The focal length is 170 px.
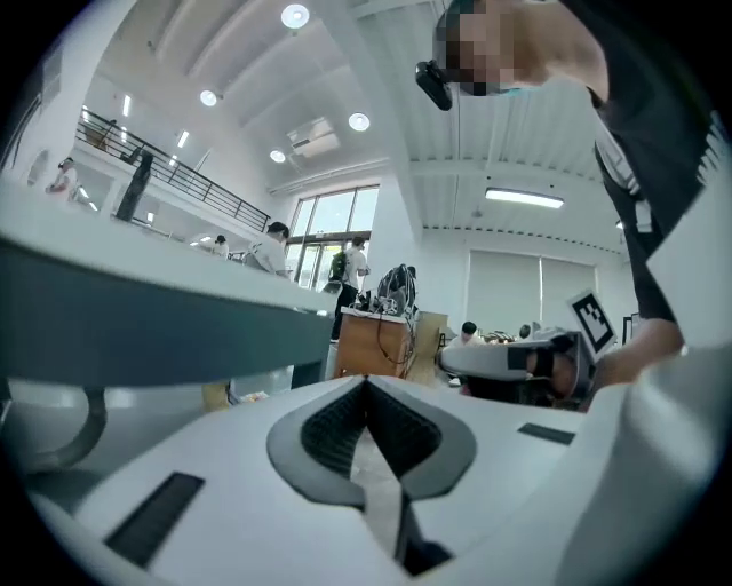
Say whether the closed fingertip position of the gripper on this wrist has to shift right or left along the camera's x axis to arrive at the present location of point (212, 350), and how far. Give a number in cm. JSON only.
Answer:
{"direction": "left", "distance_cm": 15.4}

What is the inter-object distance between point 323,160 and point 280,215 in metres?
2.648

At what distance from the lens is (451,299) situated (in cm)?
346.9

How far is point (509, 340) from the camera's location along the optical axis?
8.826 ft

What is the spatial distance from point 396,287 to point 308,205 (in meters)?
6.486

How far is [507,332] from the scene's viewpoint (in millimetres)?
3011

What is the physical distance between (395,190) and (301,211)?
386.1cm

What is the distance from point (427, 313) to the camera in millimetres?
3516

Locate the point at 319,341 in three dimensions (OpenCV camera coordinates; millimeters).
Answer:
(-79, 86, 286)

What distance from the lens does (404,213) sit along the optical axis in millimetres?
4127

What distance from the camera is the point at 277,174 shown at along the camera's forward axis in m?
5.717

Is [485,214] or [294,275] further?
[294,275]

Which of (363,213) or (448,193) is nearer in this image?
(448,193)

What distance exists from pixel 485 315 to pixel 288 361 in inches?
158.64

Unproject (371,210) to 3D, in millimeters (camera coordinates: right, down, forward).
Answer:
(172, -2490, 4947)

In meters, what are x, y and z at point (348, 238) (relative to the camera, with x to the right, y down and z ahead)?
(-0.511, -1.586, 4.986)

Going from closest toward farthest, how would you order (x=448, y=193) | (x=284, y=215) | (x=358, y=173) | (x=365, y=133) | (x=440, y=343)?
(x=448, y=193) < (x=440, y=343) < (x=365, y=133) < (x=358, y=173) < (x=284, y=215)

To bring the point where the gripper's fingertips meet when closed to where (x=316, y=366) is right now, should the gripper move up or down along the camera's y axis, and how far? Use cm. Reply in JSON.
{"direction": "down", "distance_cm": 8.2}

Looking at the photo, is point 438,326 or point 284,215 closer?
point 438,326

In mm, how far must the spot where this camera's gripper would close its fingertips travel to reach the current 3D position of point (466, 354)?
79

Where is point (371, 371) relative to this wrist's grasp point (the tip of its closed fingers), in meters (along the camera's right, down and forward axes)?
(0.025, 0.412, 0.846)

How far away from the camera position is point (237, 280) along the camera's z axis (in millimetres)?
150

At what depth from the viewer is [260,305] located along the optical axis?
0.177m

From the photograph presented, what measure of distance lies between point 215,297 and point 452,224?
4140 mm

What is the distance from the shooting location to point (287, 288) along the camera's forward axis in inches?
8.45

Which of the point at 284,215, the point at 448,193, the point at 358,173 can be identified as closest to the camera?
the point at 448,193

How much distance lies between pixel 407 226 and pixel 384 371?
12.692 ft
